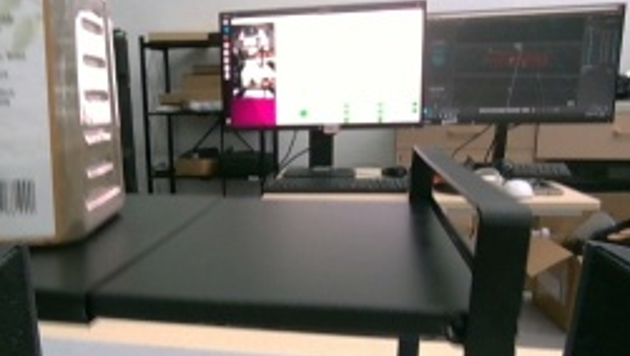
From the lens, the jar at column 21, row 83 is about 230 millimeters away.
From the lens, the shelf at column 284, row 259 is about 231 millimeters away.
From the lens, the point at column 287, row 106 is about 1712 millimeters away.
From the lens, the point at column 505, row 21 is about 1660 millimeters away.
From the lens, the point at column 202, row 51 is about 3351 millimeters away.
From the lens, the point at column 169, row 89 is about 3416 millimeters away.
